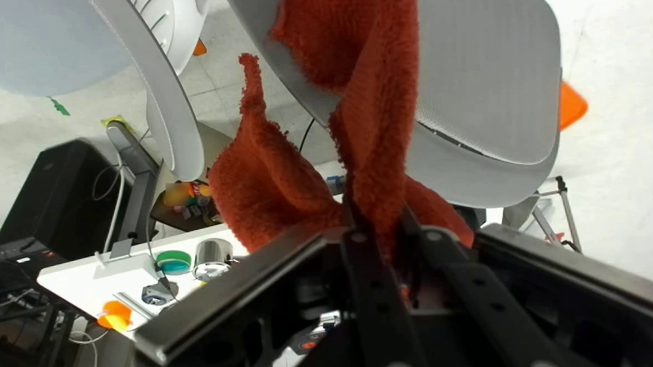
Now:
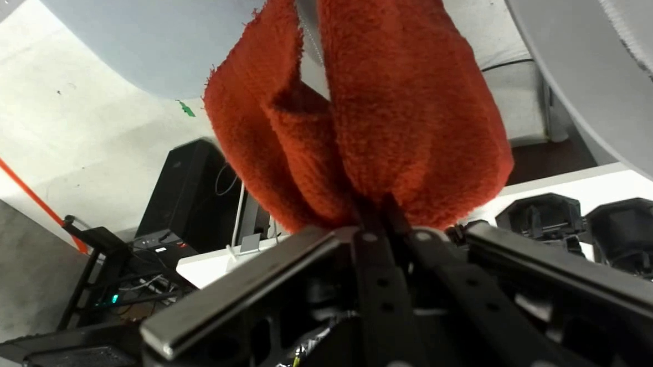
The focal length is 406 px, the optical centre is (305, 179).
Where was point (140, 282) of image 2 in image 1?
[8, 297]
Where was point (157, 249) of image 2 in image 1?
[19, 260]
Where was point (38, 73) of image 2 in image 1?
out of view
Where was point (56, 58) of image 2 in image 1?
out of view
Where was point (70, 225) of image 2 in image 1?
out of view
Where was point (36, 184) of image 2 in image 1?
out of view
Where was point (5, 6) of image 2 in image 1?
out of view
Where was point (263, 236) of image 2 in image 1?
[136, 241]
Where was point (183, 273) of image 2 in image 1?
[45, 284]
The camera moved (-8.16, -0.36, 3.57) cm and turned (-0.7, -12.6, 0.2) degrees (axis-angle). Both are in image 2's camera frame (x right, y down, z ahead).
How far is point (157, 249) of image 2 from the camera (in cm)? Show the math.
In image 1: (19, 260)
Lens distortion: small
Corrected for the turn = (19, 260) rotated by (0.7, 12.6, -0.2) degrees = (137, 247)
Shift in x = 137 - 157 = -20 px
Pixels from centre = 137 - 305 = -168 px
Depth = (focal length * move right - pixels from centre * move ahead) / shift = (406 * (-8.16) - (-168) * 3.57) / (-20) = (-3312.96 - (-599.76)) / (-20) = -2713.2 / (-20) = 135.7 cm
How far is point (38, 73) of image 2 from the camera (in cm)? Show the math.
In image 1: out of view, so can't triangulate
Depth ≈ 146.3 cm
